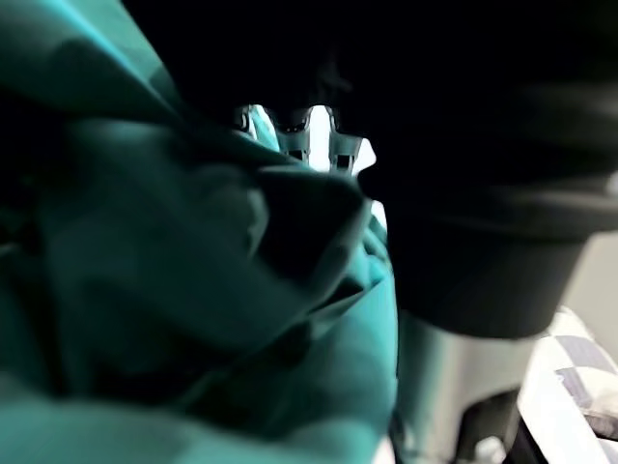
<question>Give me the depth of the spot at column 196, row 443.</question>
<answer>85 mm</answer>
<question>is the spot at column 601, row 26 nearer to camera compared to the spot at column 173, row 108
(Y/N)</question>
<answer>Y</answer>
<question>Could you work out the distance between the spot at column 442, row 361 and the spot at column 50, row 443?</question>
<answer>107 mm</answer>
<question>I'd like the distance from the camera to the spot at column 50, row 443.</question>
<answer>77 mm</answer>
